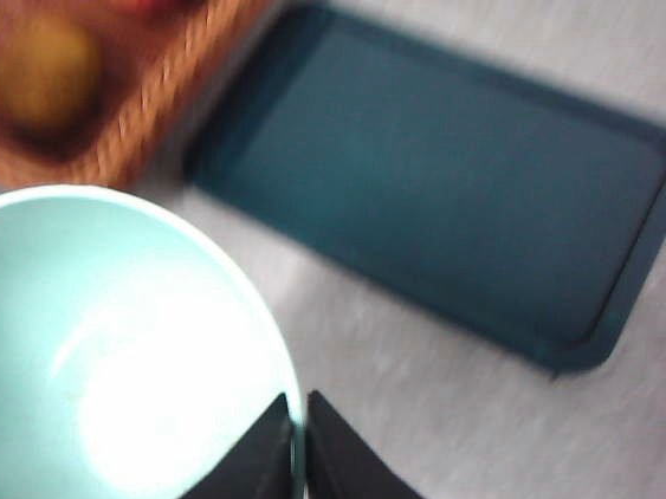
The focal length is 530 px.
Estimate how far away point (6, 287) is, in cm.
15.5
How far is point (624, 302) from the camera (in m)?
0.279
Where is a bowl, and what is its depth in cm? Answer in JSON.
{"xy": [96, 354], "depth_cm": 17.1}
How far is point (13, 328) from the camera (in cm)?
16.3
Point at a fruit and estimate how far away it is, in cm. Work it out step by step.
Location: (49, 65)
Edges: (19, 127), (75, 25)
Size in the image = sqrt((75 - 19)^2 + (127 - 25)^2) = 116 px
Actual size: about 7.1 cm
Depth = focal length * actual size / size in the image = 530 * 7.1 / 116 = 32.4 cm
